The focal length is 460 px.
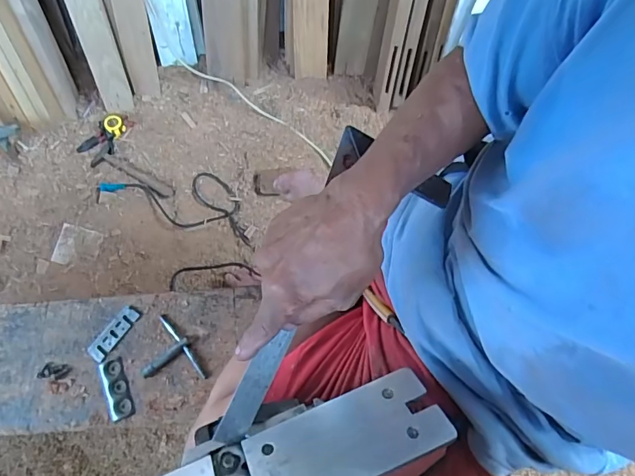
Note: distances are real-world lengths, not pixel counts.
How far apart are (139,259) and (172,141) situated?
38.0 cm

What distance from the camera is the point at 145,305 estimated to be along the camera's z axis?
0.630m

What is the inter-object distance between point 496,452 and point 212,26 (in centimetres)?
133.5

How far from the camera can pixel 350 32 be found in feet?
4.554

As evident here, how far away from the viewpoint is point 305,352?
0.509m

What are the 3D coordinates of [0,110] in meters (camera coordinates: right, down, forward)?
(-0.957, -0.387, 1.309)

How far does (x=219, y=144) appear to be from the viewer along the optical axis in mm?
1403

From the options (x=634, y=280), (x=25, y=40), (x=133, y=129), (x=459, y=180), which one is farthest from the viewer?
(x=133, y=129)

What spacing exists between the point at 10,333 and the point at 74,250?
742 mm

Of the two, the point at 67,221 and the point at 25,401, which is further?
the point at 67,221

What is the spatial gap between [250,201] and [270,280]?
1.034 metres

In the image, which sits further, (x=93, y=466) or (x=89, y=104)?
(x=89, y=104)

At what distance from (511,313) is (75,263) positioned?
1.249m

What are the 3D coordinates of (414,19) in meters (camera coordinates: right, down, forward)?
(0.264, -0.604, 1.304)

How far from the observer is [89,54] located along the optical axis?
129.7 centimetres

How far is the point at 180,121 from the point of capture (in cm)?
141.3

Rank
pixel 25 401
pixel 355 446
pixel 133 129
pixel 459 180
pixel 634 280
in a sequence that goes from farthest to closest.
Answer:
1. pixel 133 129
2. pixel 25 401
3. pixel 459 180
4. pixel 355 446
5. pixel 634 280

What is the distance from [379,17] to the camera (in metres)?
1.412

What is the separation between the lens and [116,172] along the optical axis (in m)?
1.346

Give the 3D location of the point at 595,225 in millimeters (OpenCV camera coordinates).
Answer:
(159, -7, 282)

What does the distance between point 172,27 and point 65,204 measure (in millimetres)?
634

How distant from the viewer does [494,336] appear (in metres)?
0.407

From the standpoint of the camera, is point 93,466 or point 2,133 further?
point 2,133
